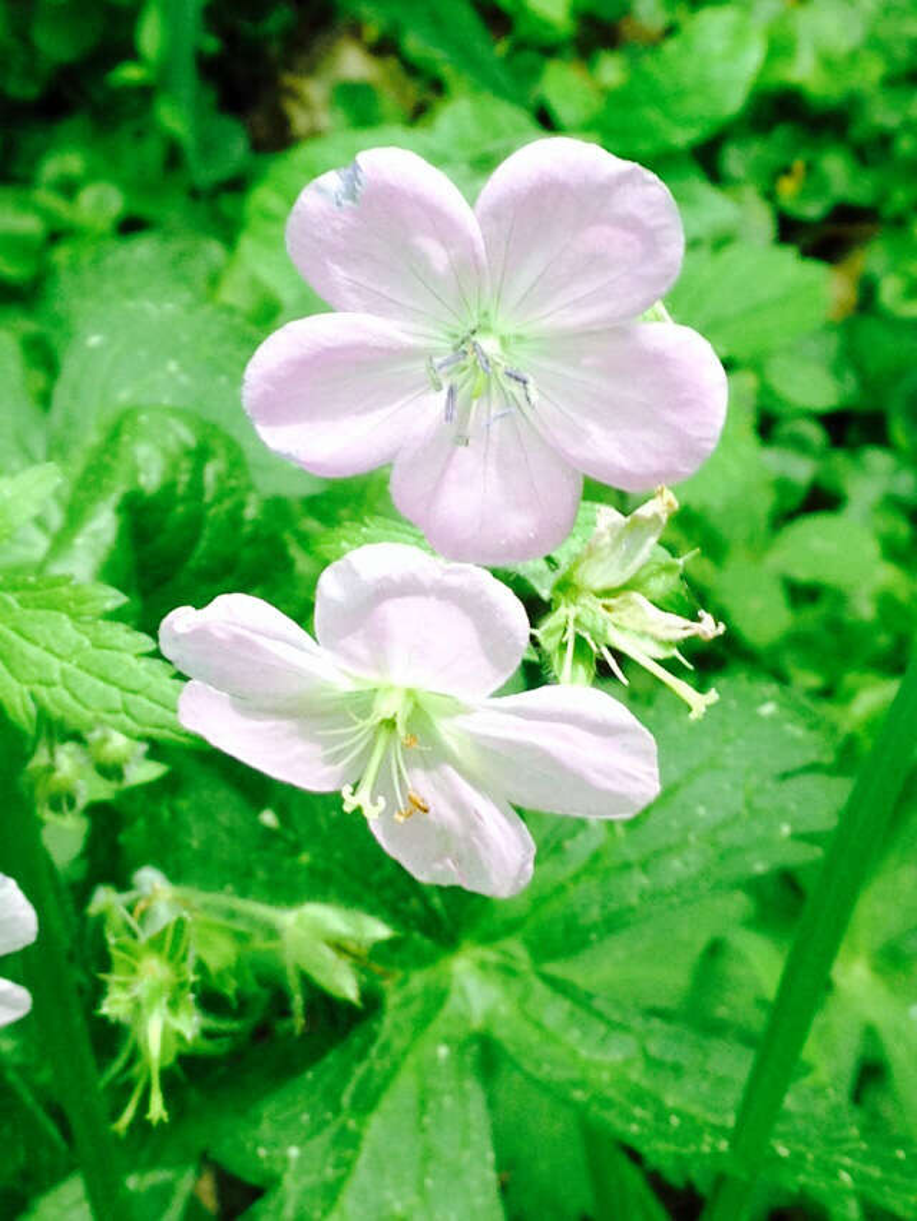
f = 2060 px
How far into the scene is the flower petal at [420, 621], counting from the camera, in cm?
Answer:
13
